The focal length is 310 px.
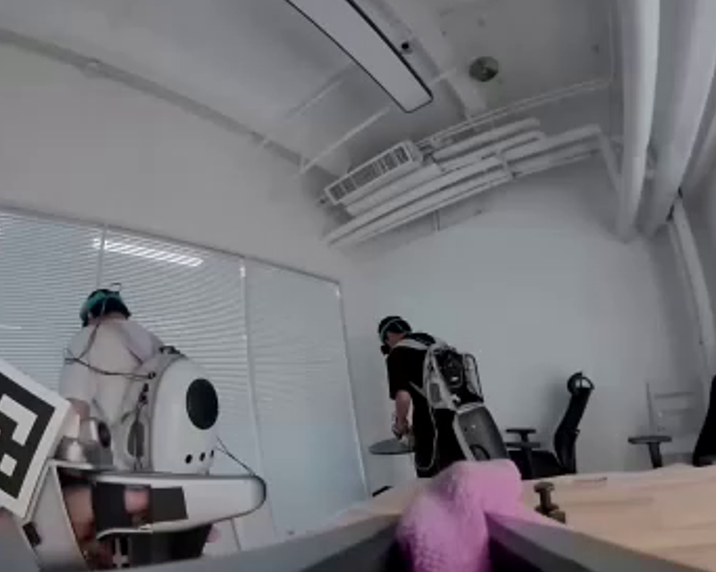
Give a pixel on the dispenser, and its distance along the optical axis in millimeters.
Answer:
(545, 499), 404 millimeters

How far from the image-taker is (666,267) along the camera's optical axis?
1669 millimetres

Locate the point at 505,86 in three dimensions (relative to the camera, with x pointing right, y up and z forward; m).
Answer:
(1.087, 1.696, 2.311)

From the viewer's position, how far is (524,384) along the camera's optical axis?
222.3 cm

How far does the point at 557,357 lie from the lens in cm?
209.5

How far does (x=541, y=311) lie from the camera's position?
2.286 metres

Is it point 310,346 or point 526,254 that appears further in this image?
point 310,346

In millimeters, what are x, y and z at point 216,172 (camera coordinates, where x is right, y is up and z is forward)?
(-1228, 987, 2797)

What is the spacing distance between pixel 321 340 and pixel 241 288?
0.892 meters

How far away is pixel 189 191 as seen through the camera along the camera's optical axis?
2.581m

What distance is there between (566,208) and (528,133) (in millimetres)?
707

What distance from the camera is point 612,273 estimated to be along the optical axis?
1.958m

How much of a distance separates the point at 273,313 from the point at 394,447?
1552mm

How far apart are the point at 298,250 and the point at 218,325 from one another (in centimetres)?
111.3

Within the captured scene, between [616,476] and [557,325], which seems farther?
[557,325]

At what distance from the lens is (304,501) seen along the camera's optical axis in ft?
7.659

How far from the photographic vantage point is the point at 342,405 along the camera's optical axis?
3.018 m
